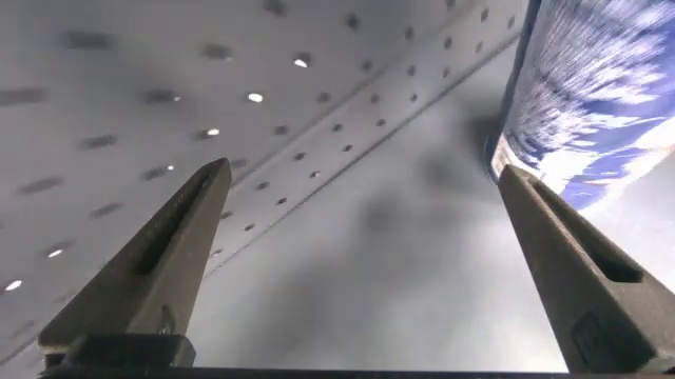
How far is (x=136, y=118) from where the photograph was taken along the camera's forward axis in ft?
0.391

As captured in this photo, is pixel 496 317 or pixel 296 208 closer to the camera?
pixel 496 317

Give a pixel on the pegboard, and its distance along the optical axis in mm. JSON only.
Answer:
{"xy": [126, 63], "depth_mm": 105}

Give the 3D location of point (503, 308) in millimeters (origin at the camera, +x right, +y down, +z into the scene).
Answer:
(83, 58, 171)

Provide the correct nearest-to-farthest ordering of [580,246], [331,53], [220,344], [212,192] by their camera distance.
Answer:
[580,246] < [212,192] < [331,53] < [220,344]

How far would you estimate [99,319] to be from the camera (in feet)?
0.220

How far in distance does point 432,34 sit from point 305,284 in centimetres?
15.3

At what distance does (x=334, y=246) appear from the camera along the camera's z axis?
20.6 cm

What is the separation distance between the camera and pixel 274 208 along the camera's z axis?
0.680 ft

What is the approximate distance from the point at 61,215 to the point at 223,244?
8.5cm

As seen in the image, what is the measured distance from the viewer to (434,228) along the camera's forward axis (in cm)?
19.5

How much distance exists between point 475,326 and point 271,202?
127mm

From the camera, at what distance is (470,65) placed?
0.721ft

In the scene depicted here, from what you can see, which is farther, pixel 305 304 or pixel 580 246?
pixel 305 304

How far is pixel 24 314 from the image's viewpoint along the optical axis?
6.03 inches

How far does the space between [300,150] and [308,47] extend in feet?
0.187

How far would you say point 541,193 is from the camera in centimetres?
10.6

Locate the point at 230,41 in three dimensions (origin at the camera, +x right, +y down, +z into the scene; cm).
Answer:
(-3.7, -5.3, 11.9)
